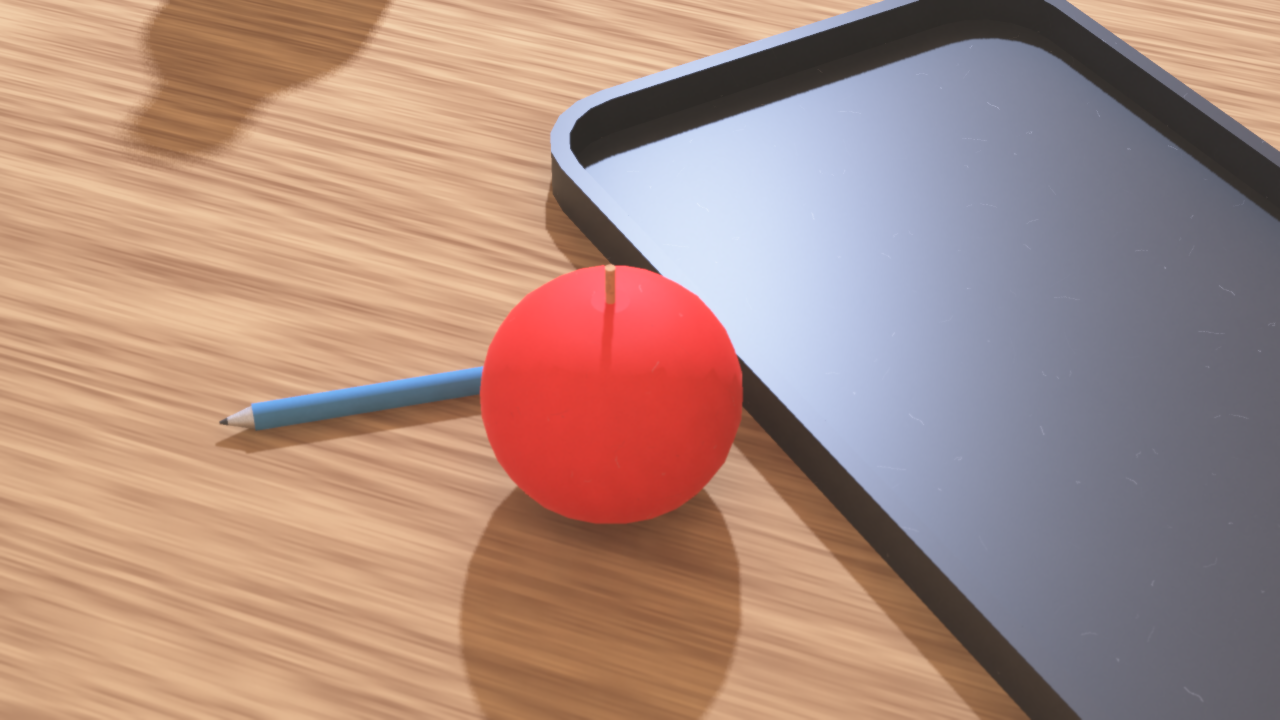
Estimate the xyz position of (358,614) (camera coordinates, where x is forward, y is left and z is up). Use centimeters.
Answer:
(50.4, 6.9, -6.2)

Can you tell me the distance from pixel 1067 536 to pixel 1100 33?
8.68 inches

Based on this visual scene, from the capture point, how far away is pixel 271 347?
0.580 metres

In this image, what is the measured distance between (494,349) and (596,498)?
4.5cm

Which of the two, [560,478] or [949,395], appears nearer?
[560,478]

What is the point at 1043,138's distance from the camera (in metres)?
0.652

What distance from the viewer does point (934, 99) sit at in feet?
2.194

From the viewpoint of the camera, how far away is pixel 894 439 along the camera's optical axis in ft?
1.793

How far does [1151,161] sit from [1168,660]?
8.11 inches

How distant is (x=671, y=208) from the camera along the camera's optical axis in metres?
0.624

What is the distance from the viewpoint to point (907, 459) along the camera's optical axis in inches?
21.29

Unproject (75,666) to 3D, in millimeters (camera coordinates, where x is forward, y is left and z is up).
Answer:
(491, 134, -73)

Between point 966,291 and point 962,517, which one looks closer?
point 962,517

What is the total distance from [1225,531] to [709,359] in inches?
5.49

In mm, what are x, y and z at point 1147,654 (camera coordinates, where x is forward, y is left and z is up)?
(490, -120, -70)

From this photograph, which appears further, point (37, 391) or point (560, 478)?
point (37, 391)

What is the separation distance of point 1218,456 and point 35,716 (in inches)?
11.95

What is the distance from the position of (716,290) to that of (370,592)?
14.5cm

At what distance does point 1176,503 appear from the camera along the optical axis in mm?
528

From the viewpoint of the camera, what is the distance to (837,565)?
516mm

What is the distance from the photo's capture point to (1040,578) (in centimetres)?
50.8
